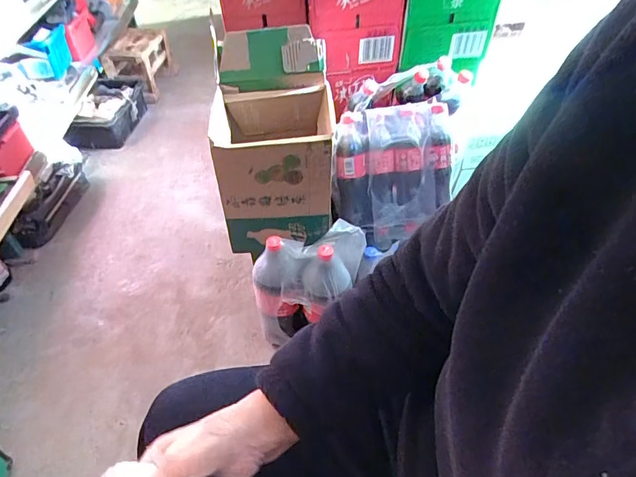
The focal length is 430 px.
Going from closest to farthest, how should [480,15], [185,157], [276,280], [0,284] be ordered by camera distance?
[276,280], [480,15], [0,284], [185,157]

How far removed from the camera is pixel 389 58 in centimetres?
107.9

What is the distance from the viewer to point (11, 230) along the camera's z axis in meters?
1.176

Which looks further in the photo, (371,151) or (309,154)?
(371,151)

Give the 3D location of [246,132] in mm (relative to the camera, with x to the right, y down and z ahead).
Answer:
(-158, -229, 944)

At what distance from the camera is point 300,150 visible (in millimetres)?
773

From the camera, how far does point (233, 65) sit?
2.800 feet

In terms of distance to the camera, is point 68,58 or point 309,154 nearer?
point 309,154

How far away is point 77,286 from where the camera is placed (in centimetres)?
117.4

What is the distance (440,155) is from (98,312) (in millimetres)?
942

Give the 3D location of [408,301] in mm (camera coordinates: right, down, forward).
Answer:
(76, 54, 369)

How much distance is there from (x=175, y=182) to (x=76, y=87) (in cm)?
53.3

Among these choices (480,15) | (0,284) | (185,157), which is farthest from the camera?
(185,157)

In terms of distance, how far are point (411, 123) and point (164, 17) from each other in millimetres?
2018

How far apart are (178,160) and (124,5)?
96.3 centimetres

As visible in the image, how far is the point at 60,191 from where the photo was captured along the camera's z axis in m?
1.299

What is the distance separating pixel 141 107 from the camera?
6.066ft

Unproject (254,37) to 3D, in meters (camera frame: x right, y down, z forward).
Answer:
(-0.119, -0.367, 0.804)

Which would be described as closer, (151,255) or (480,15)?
(480,15)

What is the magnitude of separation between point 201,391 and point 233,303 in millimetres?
646

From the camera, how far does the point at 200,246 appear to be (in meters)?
1.295

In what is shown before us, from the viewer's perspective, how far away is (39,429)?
0.892m

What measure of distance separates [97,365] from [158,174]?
750mm
